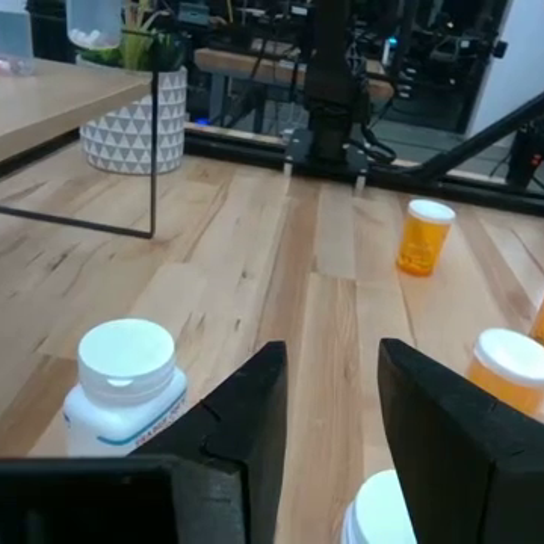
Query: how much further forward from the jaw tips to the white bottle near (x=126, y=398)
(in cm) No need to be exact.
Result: 7 centimeters
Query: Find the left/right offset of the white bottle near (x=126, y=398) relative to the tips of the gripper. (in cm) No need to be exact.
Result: left: 7 centimeters
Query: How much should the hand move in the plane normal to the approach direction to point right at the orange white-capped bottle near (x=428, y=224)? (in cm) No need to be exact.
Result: right: 12 centimeters, down: 6 centimeters
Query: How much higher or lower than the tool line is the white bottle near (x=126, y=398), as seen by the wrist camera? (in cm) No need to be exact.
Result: down: 6 centimeters
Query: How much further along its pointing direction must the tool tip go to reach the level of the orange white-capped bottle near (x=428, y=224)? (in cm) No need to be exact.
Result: 36 centimeters
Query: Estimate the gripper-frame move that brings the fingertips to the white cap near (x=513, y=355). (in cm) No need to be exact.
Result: right: 12 centimeters, down: 8 centimeters, forward: 15 centimeters
